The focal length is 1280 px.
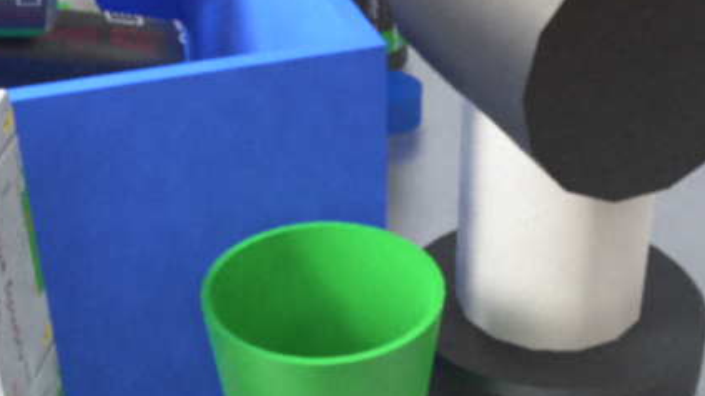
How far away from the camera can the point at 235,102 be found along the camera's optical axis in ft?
1.489

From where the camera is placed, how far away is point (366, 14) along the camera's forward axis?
800 millimetres

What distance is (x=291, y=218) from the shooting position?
19.12 inches

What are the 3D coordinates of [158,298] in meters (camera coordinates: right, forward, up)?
(-0.073, 0.485, -0.038)

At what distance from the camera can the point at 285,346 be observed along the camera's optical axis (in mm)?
498

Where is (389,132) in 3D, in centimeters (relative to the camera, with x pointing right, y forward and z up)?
(2.2, 75.7, 3.9)

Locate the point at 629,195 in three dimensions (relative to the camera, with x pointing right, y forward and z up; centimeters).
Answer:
(10.1, 47.0, 0.1)

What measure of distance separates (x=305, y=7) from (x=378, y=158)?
0.085 metres

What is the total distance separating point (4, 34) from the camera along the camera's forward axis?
0.578 m

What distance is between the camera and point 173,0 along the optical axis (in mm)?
847

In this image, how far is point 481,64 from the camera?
0.452 meters

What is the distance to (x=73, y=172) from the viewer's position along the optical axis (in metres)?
0.448

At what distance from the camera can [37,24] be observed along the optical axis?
0.572m
